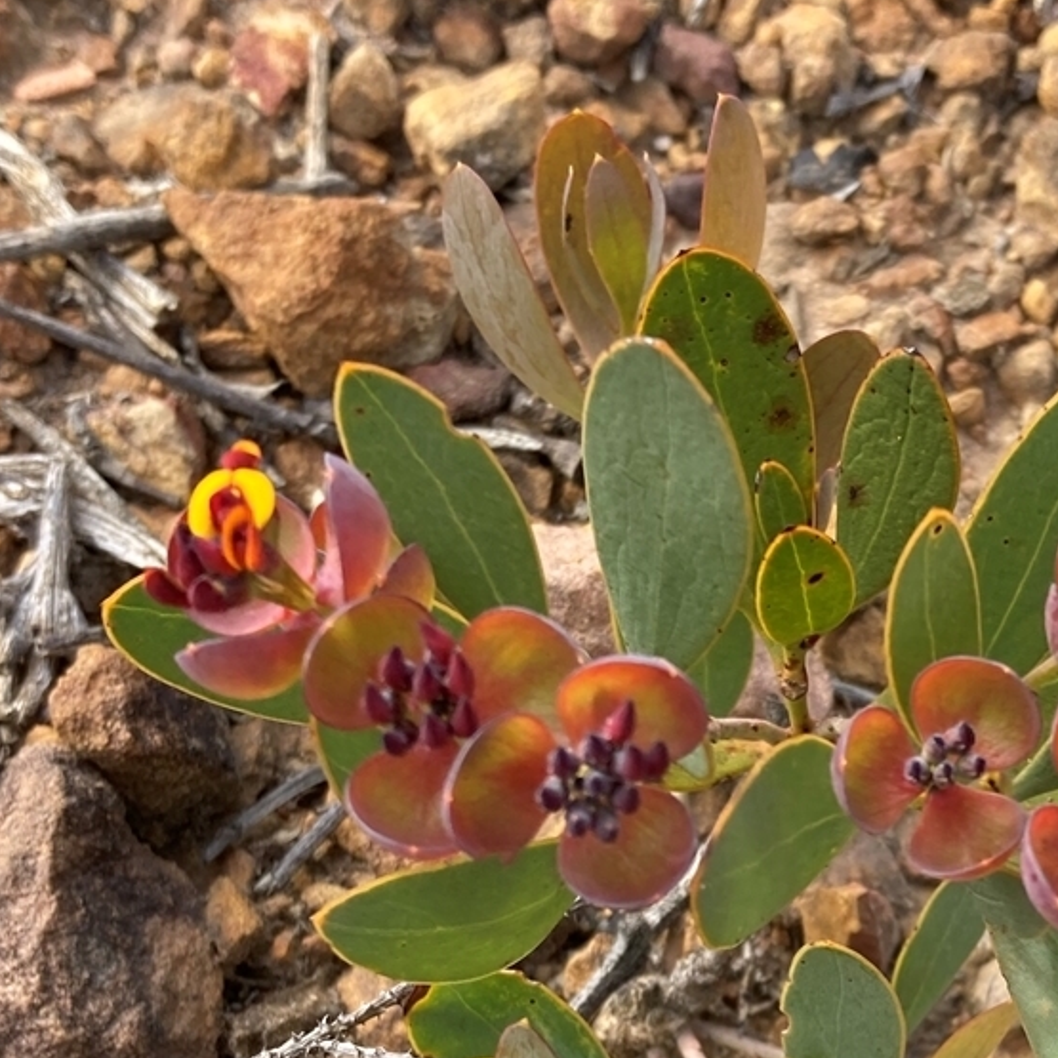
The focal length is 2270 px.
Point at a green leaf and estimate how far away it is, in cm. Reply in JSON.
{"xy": [666, 504], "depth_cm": 32.0}
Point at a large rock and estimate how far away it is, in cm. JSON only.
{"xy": [321, 279], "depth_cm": 45.2}
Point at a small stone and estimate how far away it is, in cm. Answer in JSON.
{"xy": [479, 124], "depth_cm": 49.2}
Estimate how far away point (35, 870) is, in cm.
39.6
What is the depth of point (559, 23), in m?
0.514
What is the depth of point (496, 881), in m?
0.326
